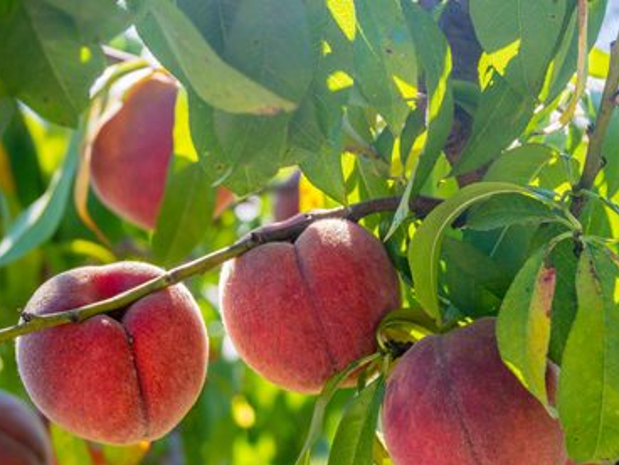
(1) Estimate the camera's range to the green leaf at (603,366). Measure in centimetres.
Solution: Around 75.2 centimeters.
(2) Estimate the camera's range to the peach at (468,427). Measure in centimetres.
Solution: Around 78.5 centimeters.
(3) Estimate the camera's range to pixel (74,49). Measure in centimetres.
Solution: Around 66.5 centimeters.
(4) Estimate the camera's range to pixel (357,86). Measure in centimetres.
Solution: Around 77.1 centimeters.
(5) Estimate the camera's range to pixel (581,378). Measure in centimetres.
Solution: Around 75.0 centimeters.
(6) Estimate the camera's range to pixel (189,341). Measure in centimetres.
Solution: Around 81.8 centimeters.
(7) How far is the green leaf at (603,366) from the peach at (468,427) in centimetres?
Solution: Estimated: 6.3 centimeters.
